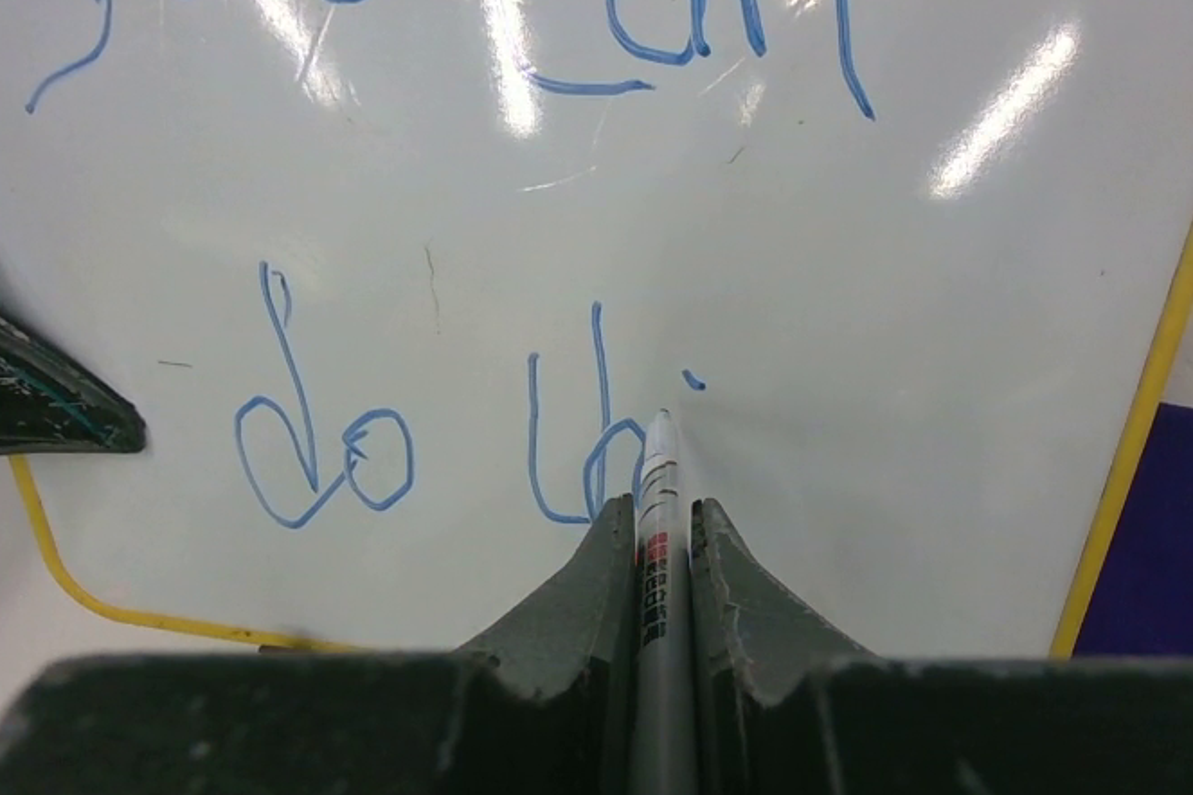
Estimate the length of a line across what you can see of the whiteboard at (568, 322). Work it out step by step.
Physical size ≈ 33.2 cm
Edges: (26, 322), (1156, 322)
Apparent size = 1156 − 26 = 1130 px
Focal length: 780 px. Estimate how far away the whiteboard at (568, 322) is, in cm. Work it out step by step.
Distance = focal length × physical size ÷ apparent size = 780 × 33.2 ÷ 1130 = 22.9 cm
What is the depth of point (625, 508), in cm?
13.7
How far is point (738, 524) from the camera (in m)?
0.237
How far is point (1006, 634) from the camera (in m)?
0.238
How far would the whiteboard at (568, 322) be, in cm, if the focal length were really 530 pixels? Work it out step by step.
Distance = focal length × physical size ÷ apparent size = 530 × 33.2 ÷ 1130 = 15.6 cm
